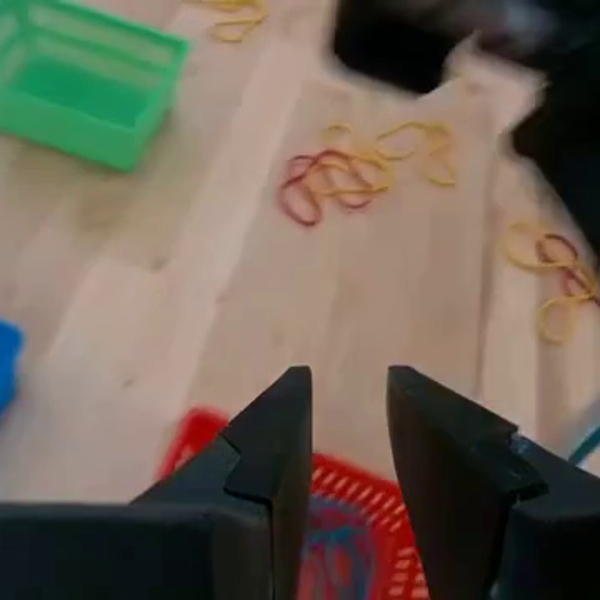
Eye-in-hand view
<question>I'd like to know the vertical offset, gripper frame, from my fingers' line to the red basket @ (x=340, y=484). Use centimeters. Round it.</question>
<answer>Aligning the fingers with the red basket, as seen in the wrist camera, takes a vertical move of 13 cm down.</answer>
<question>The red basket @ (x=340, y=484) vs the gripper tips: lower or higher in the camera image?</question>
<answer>In the camera image, the red basket @ (x=340, y=484) appears lower than the gripper tips.</answer>
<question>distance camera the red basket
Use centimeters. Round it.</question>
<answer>Judging by eye, the red basket is 29 cm from the camera.</answer>
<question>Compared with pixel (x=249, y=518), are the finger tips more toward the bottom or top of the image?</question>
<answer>The finger tips are closer to the top edge than pixel (x=249, y=518).</answer>
